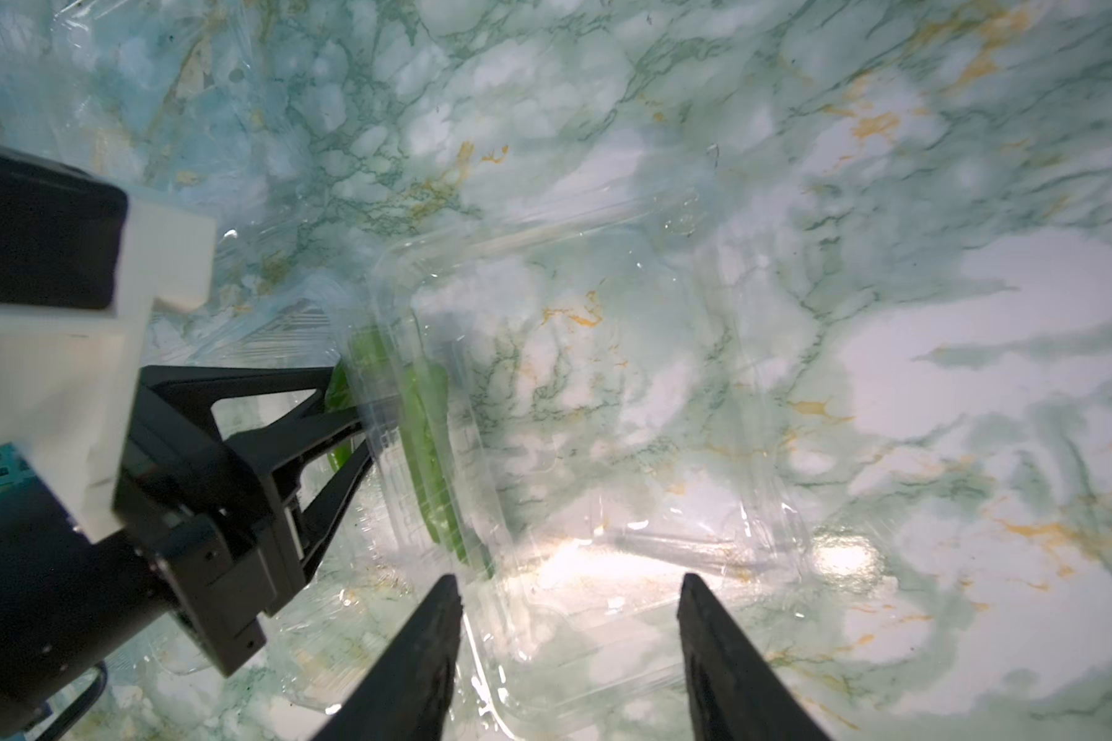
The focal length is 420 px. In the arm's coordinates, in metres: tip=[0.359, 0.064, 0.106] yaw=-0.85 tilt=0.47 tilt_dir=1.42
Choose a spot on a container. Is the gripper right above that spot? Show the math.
Container: pixel (573, 460)
Spot straight below the gripper: (621, 463)
Gap right in the picture ≈ -0.023 m
Gap up in the picture ≈ -0.001 m
Picture right, in the arm's axes = (cos(yaw), sin(yaw)) = (cos(-0.85), sin(-0.85)) = (0.660, -0.751)
Picture up, in the arm's axes = (-sin(yaw), cos(yaw)) = (0.751, 0.660)
Move = gap right × picture right + gap up × picture up = -0.023 × (0.660, -0.751) + (-0.001) × (0.751, 0.660) = (-0.016, 0.017) m
Goal = tip + move = (0.359, 0.064) + (-0.016, 0.017) = (0.343, 0.081) m
Length of the move = √((-0.016)² + 0.017²) = 0.023 m
Lined up (within 0.02 m)? 0.023 ≥ 0.02, so no
